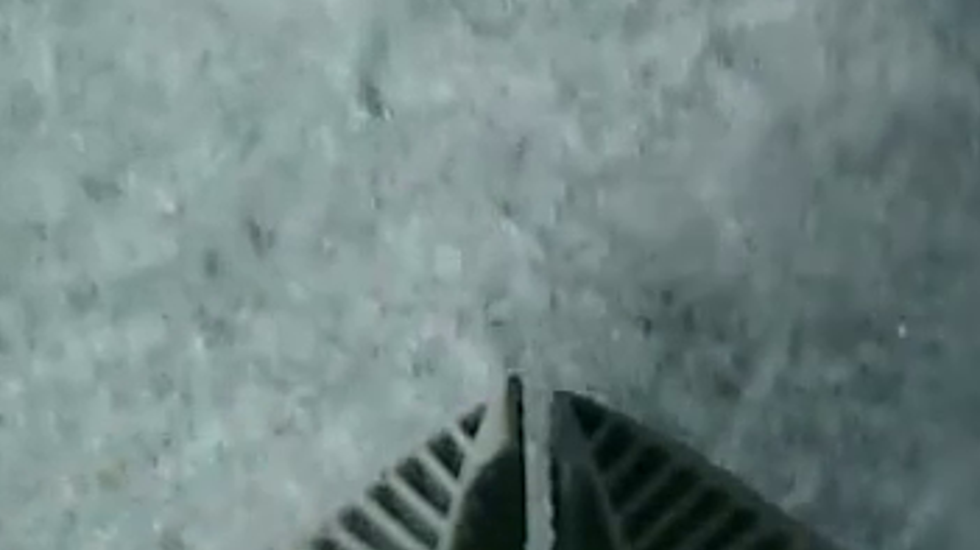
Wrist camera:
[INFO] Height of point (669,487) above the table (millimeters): 52
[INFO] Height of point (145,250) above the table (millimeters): 0
